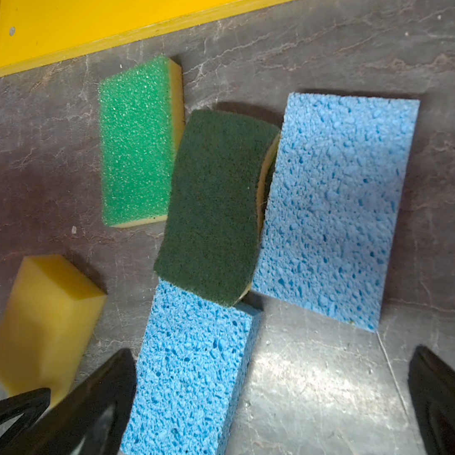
<question>Can you confirm whether the blue sponge located at <346, 137> is narrower than 10 cm? Write 1 for yes and 0 for no.</question>
<answer>1</answer>
<question>In terms of the image's left and right, which way does the green sponge located at <229, 144> go to reach the blue sponge located at <346, 137>?</question>
<answer>right</answer>
